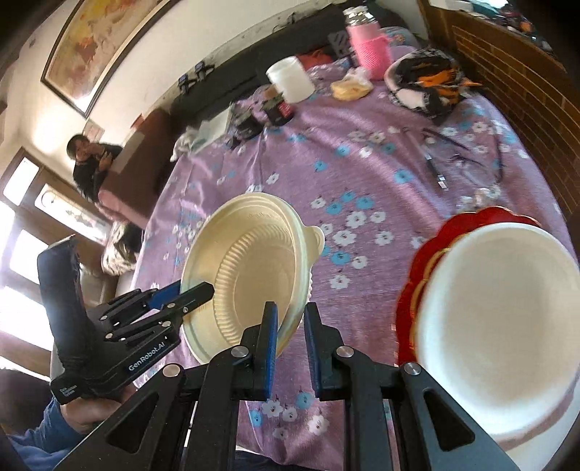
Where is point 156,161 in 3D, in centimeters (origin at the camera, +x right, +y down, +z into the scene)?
(-101.5, -68.7, 142.5)

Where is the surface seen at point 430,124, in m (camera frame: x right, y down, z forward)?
(0.231, -0.202, 0.260)

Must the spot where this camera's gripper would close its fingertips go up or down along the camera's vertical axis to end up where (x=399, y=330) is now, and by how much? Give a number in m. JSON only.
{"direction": "down", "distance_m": 0.030}

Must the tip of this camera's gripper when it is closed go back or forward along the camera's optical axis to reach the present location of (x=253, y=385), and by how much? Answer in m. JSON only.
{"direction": "back", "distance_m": 0.063}

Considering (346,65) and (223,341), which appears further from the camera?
(346,65)

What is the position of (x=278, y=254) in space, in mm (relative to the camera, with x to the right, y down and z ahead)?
(-6, 4, 182)

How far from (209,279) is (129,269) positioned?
2548 millimetres

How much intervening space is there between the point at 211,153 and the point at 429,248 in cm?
61.1

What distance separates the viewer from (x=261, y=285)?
0.186 meters

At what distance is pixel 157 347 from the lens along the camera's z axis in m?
0.119

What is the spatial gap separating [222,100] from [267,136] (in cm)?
126.1

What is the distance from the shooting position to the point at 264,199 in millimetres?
172

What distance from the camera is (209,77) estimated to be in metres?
1.198

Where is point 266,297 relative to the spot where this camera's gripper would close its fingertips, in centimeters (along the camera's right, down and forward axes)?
(-1.7, 0.2, 5.0)

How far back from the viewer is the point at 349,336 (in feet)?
0.708

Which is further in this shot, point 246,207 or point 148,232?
point 148,232

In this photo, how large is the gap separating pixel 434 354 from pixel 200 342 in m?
0.188

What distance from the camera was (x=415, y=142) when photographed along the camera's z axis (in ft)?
0.853

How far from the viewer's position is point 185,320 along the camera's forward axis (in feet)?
0.599

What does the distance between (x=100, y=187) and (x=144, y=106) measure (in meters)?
0.978

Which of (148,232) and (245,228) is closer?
(245,228)

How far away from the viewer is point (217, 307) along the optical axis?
20.0 cm

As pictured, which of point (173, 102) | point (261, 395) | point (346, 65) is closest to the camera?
point (261, 395)

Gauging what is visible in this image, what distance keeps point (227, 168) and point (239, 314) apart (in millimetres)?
396

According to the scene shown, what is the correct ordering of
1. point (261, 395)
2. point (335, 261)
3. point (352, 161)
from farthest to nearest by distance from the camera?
point (352, 161) → point (335, 261) → point (261, 395)

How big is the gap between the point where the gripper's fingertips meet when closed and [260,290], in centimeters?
6.1

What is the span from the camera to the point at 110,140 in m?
1.615
